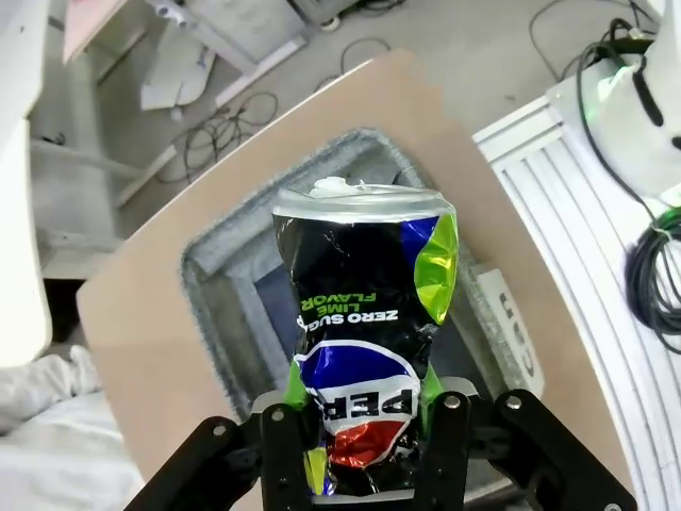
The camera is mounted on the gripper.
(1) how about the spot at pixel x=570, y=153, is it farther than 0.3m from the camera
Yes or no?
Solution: yes
